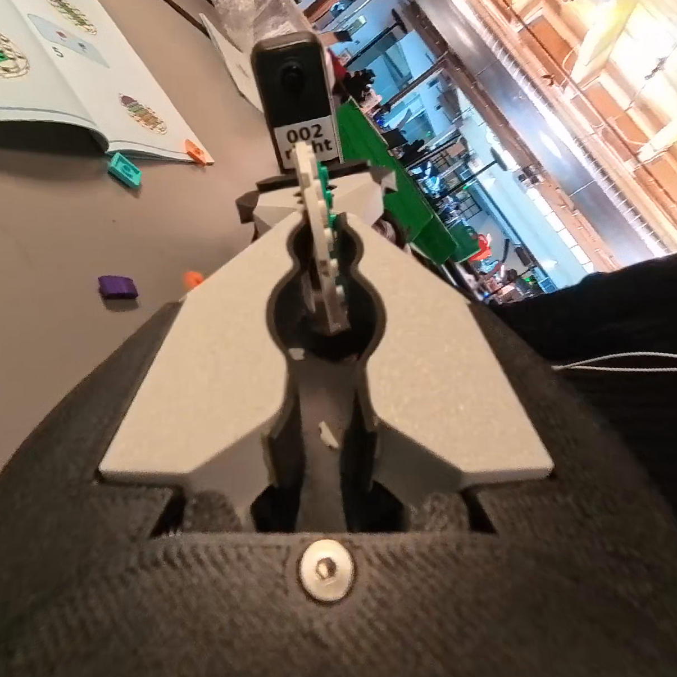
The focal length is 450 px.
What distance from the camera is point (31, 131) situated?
0.18 m

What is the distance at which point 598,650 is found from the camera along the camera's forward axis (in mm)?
51

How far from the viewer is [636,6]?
12.634 ft

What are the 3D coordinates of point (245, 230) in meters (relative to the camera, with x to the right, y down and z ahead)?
(-0.068, -0.082, 0.319)

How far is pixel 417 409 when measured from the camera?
0.250 feet

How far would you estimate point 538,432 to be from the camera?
7.4 cm

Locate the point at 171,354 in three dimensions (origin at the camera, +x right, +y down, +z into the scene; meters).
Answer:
(-0.031, 0.002, 0.084)

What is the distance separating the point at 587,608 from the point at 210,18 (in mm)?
801

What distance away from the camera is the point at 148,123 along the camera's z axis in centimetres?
26.9

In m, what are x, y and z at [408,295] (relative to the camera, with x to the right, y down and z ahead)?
(0.015, -0.010, 0.098)

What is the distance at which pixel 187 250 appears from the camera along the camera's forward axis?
240 millimetres

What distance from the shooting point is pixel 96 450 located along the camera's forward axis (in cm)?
7.0

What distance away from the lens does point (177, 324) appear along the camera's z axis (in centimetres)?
9.0

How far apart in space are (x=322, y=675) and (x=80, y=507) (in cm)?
3.7
